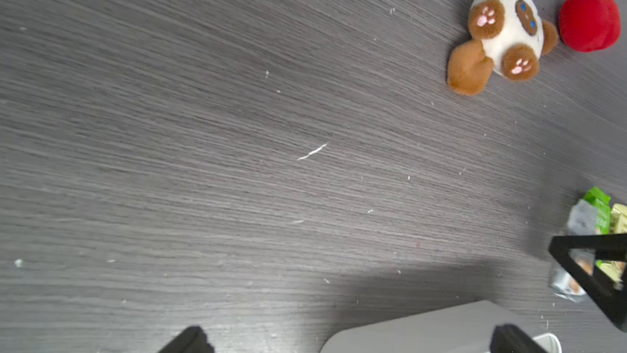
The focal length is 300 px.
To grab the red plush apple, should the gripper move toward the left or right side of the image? right
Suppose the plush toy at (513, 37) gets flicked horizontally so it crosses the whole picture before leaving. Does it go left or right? left
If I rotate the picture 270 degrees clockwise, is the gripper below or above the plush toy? below
